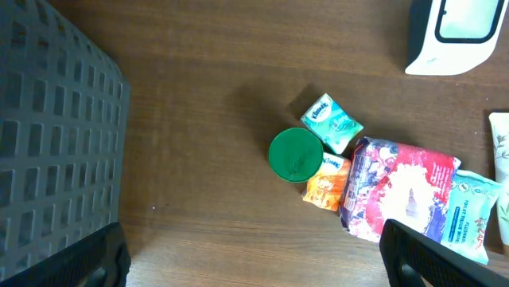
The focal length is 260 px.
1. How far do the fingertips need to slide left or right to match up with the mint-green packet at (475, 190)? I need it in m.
right 0.298 m
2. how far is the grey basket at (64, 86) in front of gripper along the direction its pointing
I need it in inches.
roughly 6.7 in
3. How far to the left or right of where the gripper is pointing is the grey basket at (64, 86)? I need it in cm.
left 17.9 cm
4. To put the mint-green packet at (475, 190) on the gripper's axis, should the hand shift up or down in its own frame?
down
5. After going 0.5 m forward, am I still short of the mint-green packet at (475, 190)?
nope
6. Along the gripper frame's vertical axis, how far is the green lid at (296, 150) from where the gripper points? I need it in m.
down 0.071 m
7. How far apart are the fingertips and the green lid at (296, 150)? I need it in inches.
roughly 8.8 in
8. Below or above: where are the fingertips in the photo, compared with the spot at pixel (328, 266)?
above
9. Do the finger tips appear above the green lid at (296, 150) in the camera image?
nope
